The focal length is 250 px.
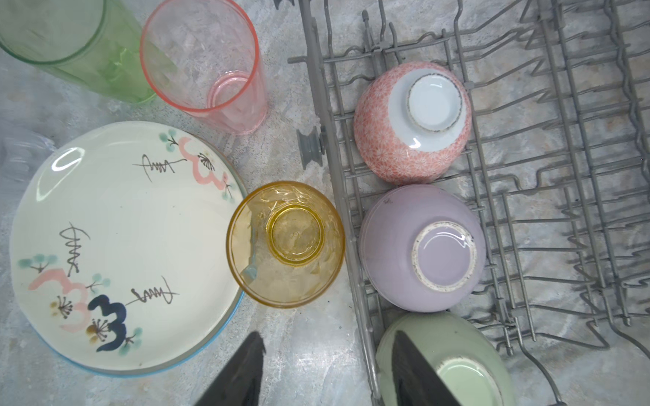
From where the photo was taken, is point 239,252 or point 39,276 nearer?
point 239,252

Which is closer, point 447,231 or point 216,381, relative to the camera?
point 216,381

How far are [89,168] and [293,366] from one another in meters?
0.262

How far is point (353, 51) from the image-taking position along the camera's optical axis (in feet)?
0.896

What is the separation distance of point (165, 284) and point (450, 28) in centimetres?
38.4

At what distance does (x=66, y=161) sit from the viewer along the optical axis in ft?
0.722

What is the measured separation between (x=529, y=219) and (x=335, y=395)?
27.5 cm

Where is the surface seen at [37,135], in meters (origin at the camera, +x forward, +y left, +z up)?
(0.259, 0.297, 0.066)

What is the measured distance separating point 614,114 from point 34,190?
584 millimetres

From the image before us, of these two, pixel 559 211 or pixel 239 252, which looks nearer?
pixel 239 252

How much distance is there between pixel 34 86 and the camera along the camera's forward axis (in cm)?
26.1

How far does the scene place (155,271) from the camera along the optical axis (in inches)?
8.99

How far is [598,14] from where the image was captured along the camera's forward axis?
28.1 centimetres

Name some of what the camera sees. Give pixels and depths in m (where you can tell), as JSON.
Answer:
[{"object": "green tumbler", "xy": [54, 28]}, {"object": "pink tumbler", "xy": [205, 59], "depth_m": 0.266}, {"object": "cream floral plate", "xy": [124, 243], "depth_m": 0.230}, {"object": "yellow tumbler", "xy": [285, 243], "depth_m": 0.260}]

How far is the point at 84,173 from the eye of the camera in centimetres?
22.6

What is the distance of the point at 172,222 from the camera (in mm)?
233

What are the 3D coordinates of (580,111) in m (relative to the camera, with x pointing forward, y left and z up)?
(0.272, -0.283, 0.095)

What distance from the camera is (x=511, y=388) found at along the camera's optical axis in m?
0.190
